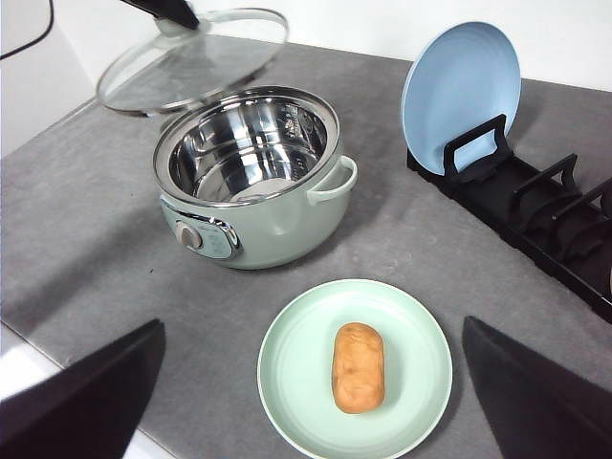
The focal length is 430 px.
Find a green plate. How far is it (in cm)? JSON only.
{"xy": [294, 365], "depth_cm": 47.1}
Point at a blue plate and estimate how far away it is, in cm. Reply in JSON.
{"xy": [464, 80], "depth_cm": 59.6}
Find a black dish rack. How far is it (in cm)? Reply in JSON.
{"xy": [570, 251], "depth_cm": 50.6}
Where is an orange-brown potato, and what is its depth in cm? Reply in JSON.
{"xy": [358, 367], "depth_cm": 41.3}
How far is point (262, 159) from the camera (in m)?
0.634
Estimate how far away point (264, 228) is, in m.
0.489
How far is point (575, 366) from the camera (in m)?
0.439
